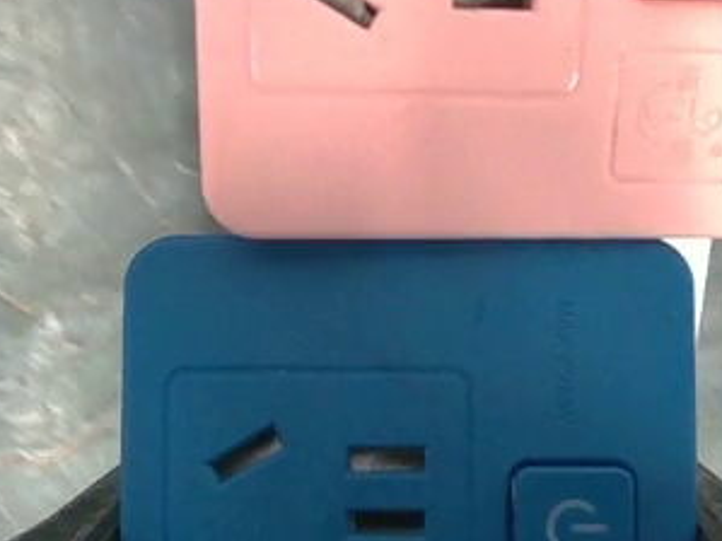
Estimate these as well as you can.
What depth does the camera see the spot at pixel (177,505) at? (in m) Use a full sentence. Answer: The estimated depth of the spot at pixel (177,505) from the camera is 0.104 meters.
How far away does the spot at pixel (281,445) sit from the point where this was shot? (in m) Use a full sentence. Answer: The distance from the camera to the spot at pixel (281,445) is 0.103 meters.
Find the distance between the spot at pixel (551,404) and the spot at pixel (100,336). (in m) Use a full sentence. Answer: The vector from the spot at pixel (551,404) to the spot at pixel (100,336) has a length of 0.117 meters.
